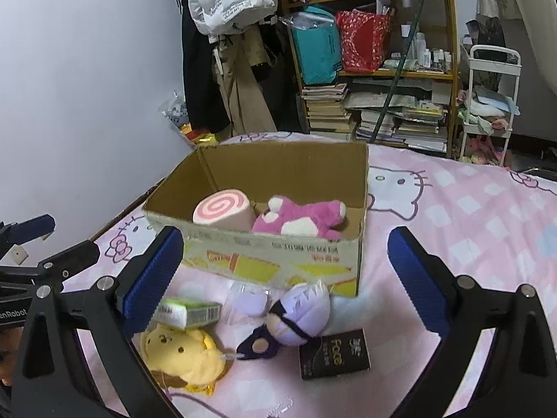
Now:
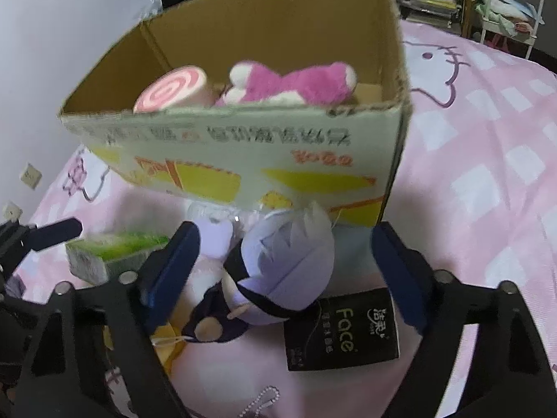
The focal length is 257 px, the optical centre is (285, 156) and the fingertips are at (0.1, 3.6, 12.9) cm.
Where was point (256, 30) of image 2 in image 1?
[284, 171]
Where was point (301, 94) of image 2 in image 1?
[312, 220]
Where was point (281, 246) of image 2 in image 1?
[304, 299]
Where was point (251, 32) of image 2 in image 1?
[281, 172]
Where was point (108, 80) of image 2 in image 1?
[175, 190]
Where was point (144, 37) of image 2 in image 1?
[199, 160]
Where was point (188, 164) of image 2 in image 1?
[249, 258]
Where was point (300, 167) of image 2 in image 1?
[313, 262]
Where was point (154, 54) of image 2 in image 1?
[205, 173]
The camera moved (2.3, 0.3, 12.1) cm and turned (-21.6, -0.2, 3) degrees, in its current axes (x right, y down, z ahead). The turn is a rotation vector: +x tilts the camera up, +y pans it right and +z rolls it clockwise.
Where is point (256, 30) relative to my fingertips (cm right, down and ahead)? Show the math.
Same point in image 1: (284, 171)
Lens distortion: too large to triangulate
Estimated depth ≈ 20.5 cm
Right of the camera ≈ -2.5 cm
Down from the camera ≈ -11.1 cm
From the fingertips = (right, down, depth) − fingertips = (-2.5, -11.1, 20.5) − (0.1, 3.6, 12.9) = (-2.6, -14.7, 7.6) cm
Would the fingertips close on that exact spot? no
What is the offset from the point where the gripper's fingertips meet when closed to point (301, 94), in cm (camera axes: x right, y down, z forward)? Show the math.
Same point in image 1: (312, 220)
Lens distortion: too large to triangulate
Estimated depth ≈ 17.7 cm
Right of the camera = (x − centre x) × depth ÷ focal length = (301 − 285) × 17.7 ÷ 257 = 1.1 cm
Down from the camera = (y − centre y) × depth ÷ focal length = (94 − 156) × 17.7 ÷ 257 = -4.3 cm
From the fingertips = (right, down, depth) − fingertips = (1.1, -4.3, 17.7) − (0.1, 3.6, 12.9) = (1.0, -7.9, 4.8) cm
Would the fingertips close on that exact spot? no
